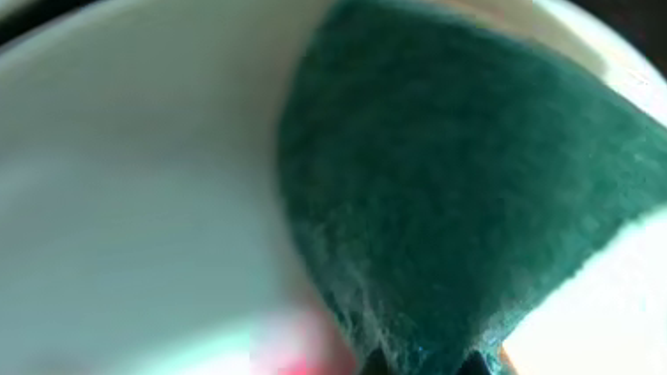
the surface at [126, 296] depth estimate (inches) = 3.9
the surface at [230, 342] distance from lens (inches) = 4.2
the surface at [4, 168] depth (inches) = 3.6
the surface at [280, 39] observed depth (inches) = 3.8
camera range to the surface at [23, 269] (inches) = 3.8
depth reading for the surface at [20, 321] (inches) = 3.8
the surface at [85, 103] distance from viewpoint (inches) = 3.6
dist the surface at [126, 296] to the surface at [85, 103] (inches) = 1.2
